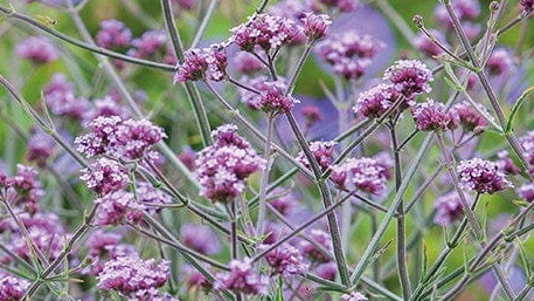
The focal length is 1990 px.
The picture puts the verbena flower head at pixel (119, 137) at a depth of 110.5 cm.
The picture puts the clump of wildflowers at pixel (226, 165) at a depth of 104.9 cm.
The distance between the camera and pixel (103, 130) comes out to 111.4 cm.
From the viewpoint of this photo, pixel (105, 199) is 108.2 cm away.
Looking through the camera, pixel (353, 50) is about 133.9 cm away.
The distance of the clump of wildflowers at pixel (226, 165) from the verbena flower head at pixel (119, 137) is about 8.2 cm.
